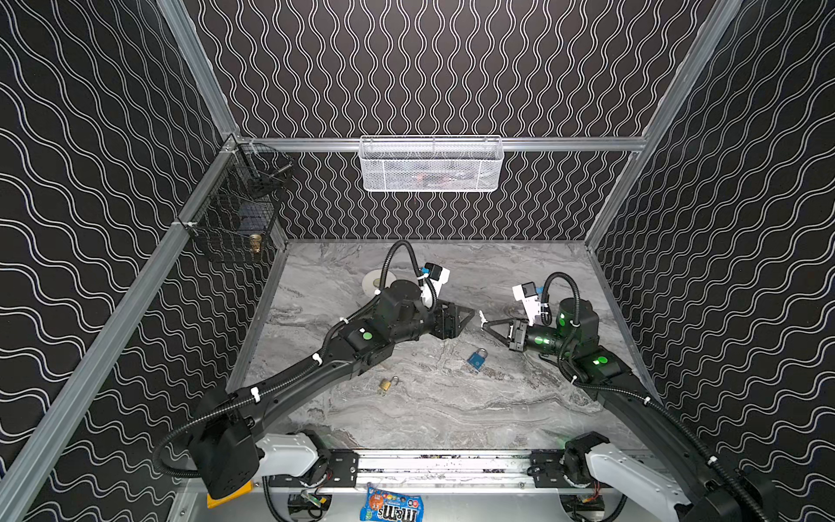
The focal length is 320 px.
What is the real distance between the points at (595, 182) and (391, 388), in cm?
91.6
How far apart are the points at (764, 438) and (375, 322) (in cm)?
76.6
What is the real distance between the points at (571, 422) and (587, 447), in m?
0.187
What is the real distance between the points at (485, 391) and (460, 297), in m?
0.308
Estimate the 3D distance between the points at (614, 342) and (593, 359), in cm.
46.9
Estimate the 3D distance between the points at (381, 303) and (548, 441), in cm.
57.7
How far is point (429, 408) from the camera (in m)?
0.850
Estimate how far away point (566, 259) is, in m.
1.180
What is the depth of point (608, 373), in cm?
55.7
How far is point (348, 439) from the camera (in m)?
0.804
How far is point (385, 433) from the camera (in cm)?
81.2
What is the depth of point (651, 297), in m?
0.925
